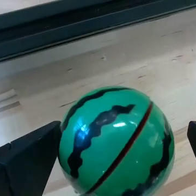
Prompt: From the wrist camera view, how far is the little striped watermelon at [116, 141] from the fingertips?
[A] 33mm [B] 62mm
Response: [A] 33mm

